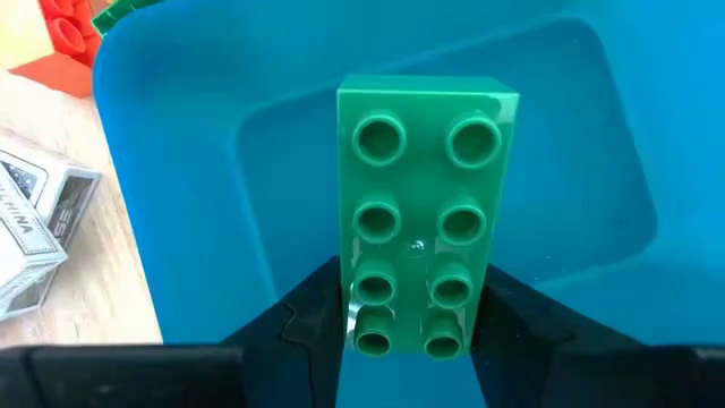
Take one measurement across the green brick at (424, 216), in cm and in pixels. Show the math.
Actual span: about 3.1 cm
Edges: (340, 215), (495, 218)
Apparent span = sqrt((495 - 340)^2 + (218 - 215)^2) = 155 px
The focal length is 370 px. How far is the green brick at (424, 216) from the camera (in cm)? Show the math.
Distance = focal length * actual span / apparent span = 370 * 3.1 / 155 = 7.4 cm
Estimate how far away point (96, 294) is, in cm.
15.8
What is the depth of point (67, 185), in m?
0.146
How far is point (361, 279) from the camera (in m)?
0.076
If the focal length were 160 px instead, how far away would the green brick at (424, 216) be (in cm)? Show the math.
Distance = focal length * actual span / apparent span = 160 * 3.1 / 155 = 3.2 cm
